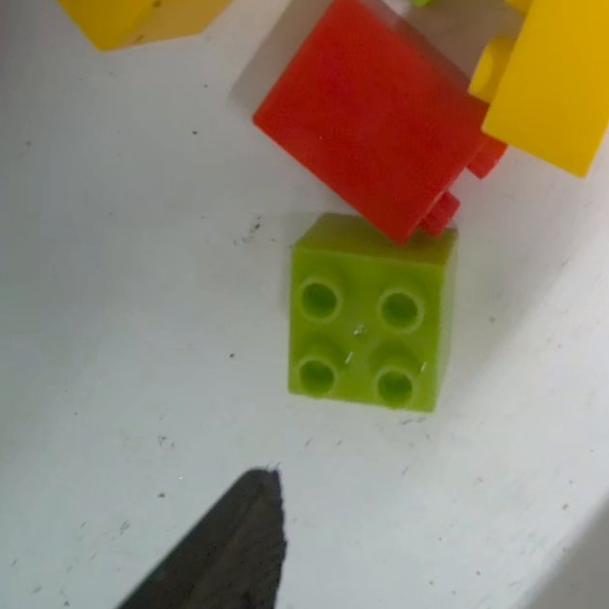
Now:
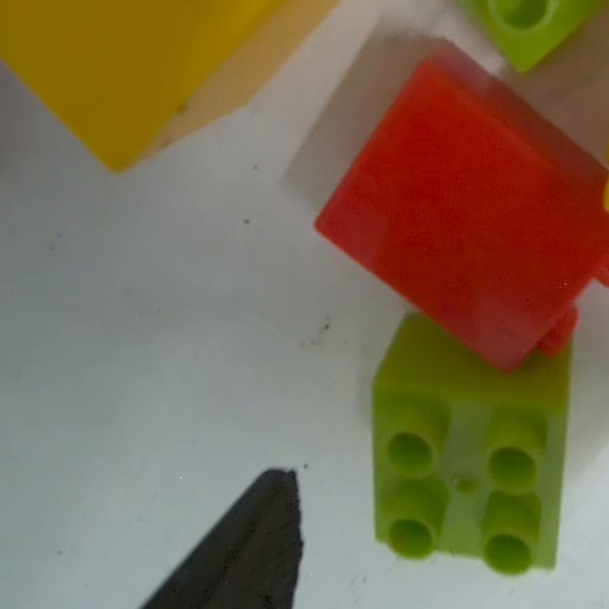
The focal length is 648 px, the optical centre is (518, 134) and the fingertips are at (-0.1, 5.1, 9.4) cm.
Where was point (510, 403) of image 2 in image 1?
[402, 265]
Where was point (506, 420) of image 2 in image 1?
[398, 274]
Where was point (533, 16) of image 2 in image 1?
out of view
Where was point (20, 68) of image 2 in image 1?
out of view
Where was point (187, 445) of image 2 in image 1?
[128, 336]
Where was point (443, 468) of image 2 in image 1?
[346, 317]
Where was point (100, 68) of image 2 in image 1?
out of view
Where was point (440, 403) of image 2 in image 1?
[345, 263]
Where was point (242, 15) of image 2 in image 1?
out of view
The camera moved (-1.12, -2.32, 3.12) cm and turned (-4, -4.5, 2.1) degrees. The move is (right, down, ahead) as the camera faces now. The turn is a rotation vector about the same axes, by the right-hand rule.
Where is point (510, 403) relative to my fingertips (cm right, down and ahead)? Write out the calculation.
In image 1: (402, 265)
Lens distortion: small
Without the rotation = (402, 265) rotated by (4, 4.5, -2.1) degrees = (459, 220)
Disparity in y = 220 - 403 = -183 px
Pixels from centre = 220 - 134 = 86 px
Depth = (focal length * move down - pixels from centre * move ahead) / disparity = (648 * (-2.32) - 86 * 3.12) / (-183) = (-1503.36 - 268.32) / (-183) = -1771.68 / (-183) = 9.7 cm
Right of the camera ≈ -0.1 cm
Down from the camera ≈ 3.8 cm
From the fingertips = (right, down, depth) - fingertips = (-0.1, 3.8, 9.7) - (-0.1, 5.1, 9.4) = (0.0, -1.3, 0.3) cm
Between the fingers? maybe
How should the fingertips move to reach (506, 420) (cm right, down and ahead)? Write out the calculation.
In image 1: (398, 274)
Lens distortion: small
Without the rotation = (398, 274) rotated by (4, 4.5, -2.1) degrees = (455, 229)
Disparity in y = 229 - 420 = -191 px
Pixels from centre = 229 - 134 = 95 px
Depth = (focal length * move down - pixels from centre * move ahead) / disparity = (648 * (-2.32) - 95 * 3.12) / (-191) = (-1503.36 - 296.4) / (-191) = -1799.76 / (-191) = 9.4 cm
Right of the camera ≈ -0.2 cm
Down from the camera ≈ 3.9 cm
From the fingertips = (right, down, depth) - fingertips = (-0.2, 3.9, 9.4) - (-0.1, 5.1, 9.4) = (-0.1, -1.2, 0.0) cm
Between the fingers? maybe
